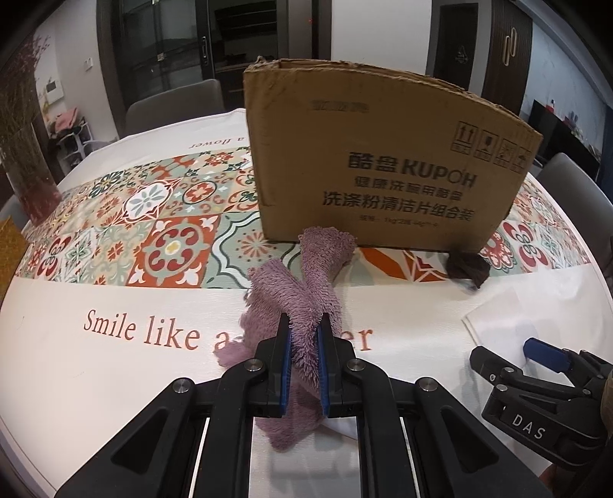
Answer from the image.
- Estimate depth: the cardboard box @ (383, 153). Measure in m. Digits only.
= 0.138
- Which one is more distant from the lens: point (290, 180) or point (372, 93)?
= point (290, 180)
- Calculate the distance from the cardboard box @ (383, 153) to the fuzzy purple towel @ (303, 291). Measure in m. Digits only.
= 0.103
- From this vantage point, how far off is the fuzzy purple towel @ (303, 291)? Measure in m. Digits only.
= 0.127
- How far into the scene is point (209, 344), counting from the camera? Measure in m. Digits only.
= 0.158
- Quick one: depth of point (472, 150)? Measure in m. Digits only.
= 0.121
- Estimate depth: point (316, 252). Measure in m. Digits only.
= 0.158
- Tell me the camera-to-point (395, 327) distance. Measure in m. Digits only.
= 0.166
